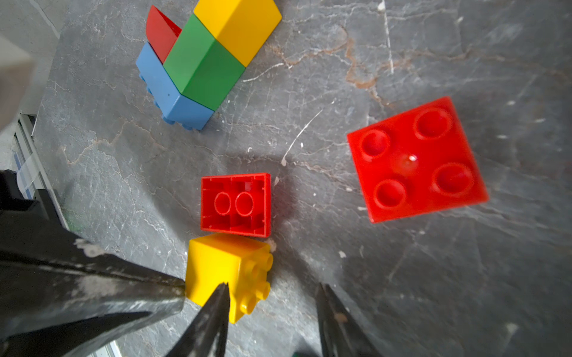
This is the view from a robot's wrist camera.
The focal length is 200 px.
Should you shift left or right to be lined up with the upright red brick at (416, 159)? Answer: right
